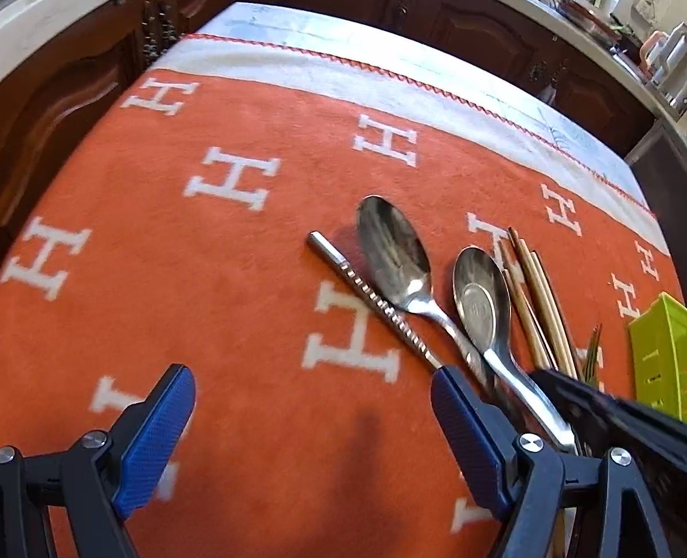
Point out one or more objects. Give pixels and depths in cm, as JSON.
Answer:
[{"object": "spoons", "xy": [481, 302], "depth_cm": 18.7}]

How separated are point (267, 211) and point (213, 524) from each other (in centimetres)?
15.7

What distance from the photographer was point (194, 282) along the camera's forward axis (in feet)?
0.511

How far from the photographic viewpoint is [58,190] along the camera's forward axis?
15.4 cm

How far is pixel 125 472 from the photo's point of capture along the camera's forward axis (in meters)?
0.059

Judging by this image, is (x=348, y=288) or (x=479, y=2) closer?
(x=348, y=288)

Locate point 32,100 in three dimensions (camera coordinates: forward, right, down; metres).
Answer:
(0.168, -0.246, -0.147)

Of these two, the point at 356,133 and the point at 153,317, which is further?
the point at 356,133

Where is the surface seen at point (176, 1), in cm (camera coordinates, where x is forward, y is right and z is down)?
(31.9, -21.3, -37.7)

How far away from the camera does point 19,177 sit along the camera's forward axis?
7.45 inches

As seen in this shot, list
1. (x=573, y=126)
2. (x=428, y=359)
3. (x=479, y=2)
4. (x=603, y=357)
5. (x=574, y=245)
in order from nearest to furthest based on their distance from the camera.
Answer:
(x=428, y=359) < (x=603, y=357) < (x=574, y=245) < (x=573, y=126) < (x=479, y=2)

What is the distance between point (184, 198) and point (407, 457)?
176mm

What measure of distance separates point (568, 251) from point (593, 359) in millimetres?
97

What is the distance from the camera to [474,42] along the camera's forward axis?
62.6 centimetres

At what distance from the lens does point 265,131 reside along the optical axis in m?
0.214

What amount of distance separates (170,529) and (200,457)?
0.037 m

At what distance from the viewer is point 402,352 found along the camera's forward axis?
6.62 inches

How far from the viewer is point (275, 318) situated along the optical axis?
0.523ft
